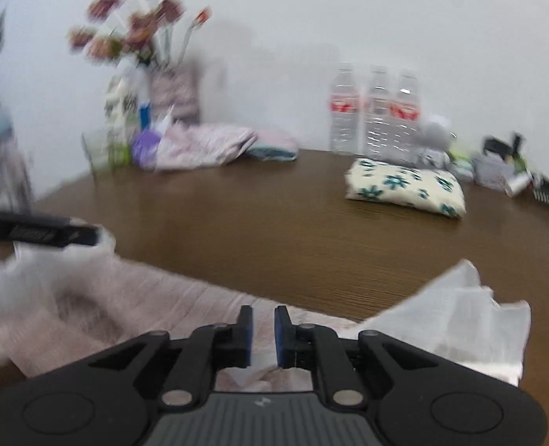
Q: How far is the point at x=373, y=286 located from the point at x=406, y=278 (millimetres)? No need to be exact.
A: about 38 mm
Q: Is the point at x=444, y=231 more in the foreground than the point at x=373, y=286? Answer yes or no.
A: no
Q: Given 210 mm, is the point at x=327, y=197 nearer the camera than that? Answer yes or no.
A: no
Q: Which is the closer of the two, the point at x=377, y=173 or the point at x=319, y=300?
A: the point at x=319, y=300
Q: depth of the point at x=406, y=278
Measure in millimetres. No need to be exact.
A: about 252 mm
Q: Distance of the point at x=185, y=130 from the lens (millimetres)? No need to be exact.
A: about 597 mm
